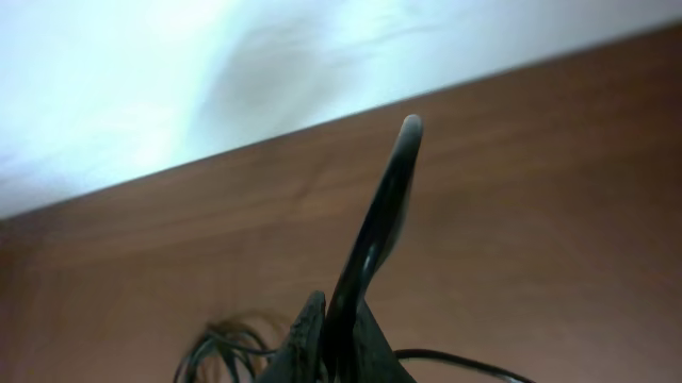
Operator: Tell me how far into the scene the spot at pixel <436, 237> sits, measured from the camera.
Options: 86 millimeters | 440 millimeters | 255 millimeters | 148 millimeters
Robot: 440 millimeters
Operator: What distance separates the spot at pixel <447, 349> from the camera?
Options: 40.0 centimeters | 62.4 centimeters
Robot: 40.0 centimeters
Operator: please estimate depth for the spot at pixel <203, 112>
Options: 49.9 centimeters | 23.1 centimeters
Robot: 49.9 centimeters
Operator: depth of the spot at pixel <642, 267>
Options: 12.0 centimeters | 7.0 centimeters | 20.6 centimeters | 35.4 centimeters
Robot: 35.4 centimeters
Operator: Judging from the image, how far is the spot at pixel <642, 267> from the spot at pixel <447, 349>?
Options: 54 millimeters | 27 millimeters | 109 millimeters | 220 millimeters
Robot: 220 millimeters
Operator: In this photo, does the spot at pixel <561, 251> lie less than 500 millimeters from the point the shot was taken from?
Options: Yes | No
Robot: Yes
